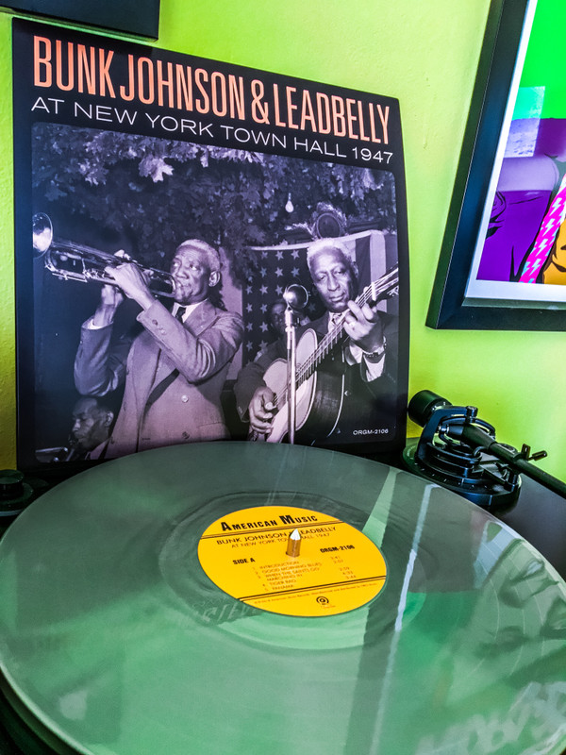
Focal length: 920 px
Q1. What's the range from the camera to the album cover in centimeters? A rough figure will do. Reply in plain English.
A1. It's roughly 69 cm from the lens.

Q2. Let's figure out how wide the album cover is. [centimeters] A rough figure will do. Reply in plain English.
A2. I'd put it at 36 cm.

